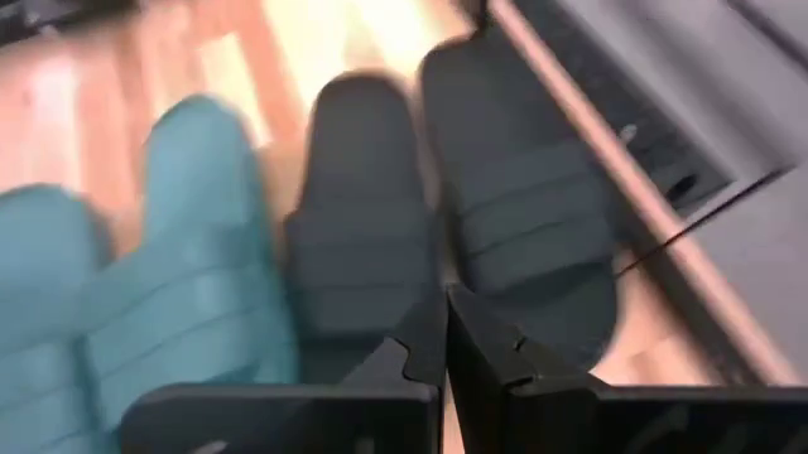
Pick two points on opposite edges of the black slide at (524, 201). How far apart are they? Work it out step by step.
Real size ≈ 8.8 cm
Opposite edges: (451, 218), (604, 183)
Size in the image = sqrt((604 - 451)^2 + (218 - 183)^2) = 157 px
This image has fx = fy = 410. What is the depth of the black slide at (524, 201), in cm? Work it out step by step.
Depth = focal length * real size / size in the image = 410 * 8.8 / 157 = 23.0 cm
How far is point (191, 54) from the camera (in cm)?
44.5
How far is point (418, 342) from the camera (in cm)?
7.1
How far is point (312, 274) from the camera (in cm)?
22.5
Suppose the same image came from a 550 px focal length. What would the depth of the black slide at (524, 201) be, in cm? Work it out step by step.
Depth = focal length * real size / size in the image = 550 * 8.8 / 157 = 30.8 cm
